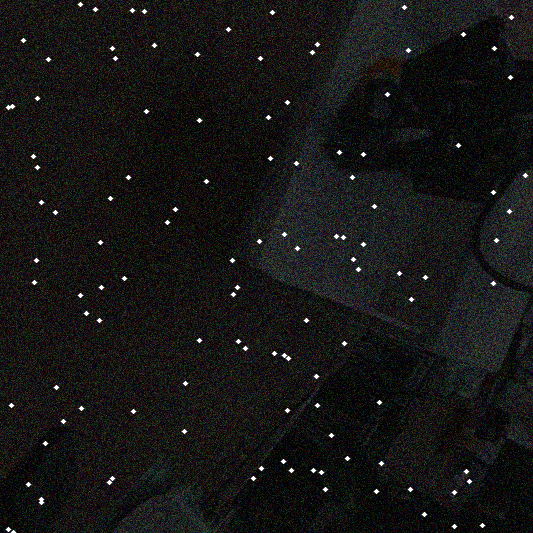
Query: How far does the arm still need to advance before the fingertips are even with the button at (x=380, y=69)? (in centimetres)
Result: 17.9 centimeters.
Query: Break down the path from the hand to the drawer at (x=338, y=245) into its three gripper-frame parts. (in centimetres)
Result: 10.5 centimeters to the right, 6.5 centimeters up, 22.0 centimeters forward.
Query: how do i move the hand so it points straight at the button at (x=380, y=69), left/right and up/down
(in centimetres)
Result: 12.3 centimeters to the right, 20.1 centimeters up.
